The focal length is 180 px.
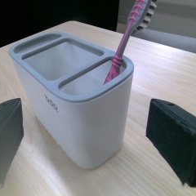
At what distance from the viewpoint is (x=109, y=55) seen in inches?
6.87

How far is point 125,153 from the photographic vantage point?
222 millimetres

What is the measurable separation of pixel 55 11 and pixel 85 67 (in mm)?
1169

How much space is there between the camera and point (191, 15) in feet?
4.271

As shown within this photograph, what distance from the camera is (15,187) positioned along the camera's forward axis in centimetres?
18.8

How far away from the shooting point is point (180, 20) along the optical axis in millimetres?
1359

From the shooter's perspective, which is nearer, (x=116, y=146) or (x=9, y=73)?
(x=116, y=146)

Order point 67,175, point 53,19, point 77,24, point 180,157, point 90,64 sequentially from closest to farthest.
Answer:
point 180,157
point 90,64
point 67,175
point 77,24
point 53,19

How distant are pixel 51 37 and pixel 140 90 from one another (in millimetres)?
167

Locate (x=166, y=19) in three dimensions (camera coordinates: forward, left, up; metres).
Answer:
(1.414, -0.504, 0.588)

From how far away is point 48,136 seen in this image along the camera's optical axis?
0.241 meters

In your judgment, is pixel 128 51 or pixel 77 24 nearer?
pixel 128 51

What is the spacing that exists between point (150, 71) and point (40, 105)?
23.1cm

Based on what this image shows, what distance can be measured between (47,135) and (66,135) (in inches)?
3.23

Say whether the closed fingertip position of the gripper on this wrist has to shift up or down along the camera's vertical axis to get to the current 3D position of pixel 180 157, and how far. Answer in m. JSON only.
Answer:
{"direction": "down", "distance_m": 0.019}

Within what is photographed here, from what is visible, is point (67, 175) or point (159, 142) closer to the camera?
point (159, 142)

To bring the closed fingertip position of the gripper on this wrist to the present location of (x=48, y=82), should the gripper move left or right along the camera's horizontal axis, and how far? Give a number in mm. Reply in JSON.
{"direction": "left", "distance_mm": 32}

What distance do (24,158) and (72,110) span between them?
0.424ft

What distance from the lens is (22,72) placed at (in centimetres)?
18.8

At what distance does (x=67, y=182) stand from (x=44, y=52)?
154mm

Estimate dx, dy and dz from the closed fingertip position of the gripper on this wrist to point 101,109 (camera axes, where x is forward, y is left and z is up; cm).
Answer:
(3.2, -1.2, -0.2)

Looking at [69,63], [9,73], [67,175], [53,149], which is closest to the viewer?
[67,175]

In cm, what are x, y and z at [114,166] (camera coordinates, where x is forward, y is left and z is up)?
(20.9, -1.8, -7.8)

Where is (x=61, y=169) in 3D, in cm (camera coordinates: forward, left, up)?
(20.5, 4.3, -8.4)

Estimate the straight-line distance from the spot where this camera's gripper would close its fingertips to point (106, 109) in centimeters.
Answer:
4.0

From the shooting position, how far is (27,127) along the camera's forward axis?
0.254 metres

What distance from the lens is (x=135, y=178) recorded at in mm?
199
